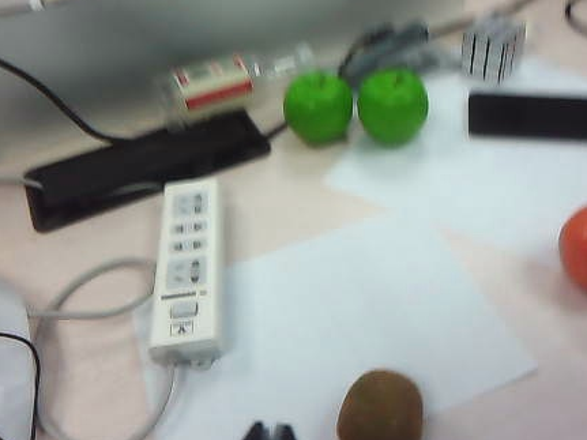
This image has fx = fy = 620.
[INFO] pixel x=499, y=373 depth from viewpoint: 49.7 centimeters.
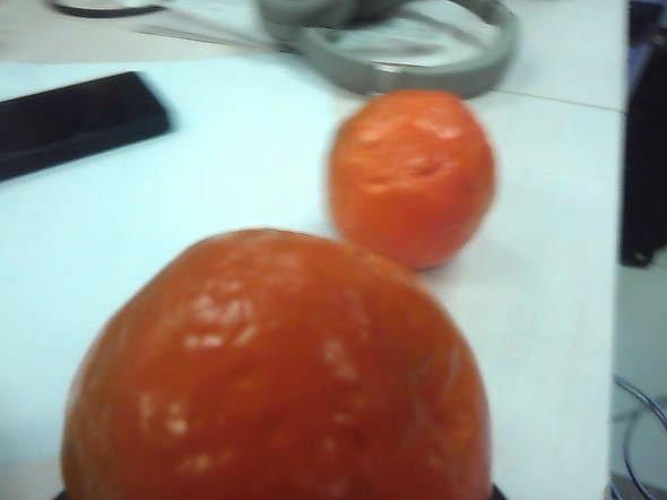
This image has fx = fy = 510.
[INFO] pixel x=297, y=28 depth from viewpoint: 38.5 centimeters.
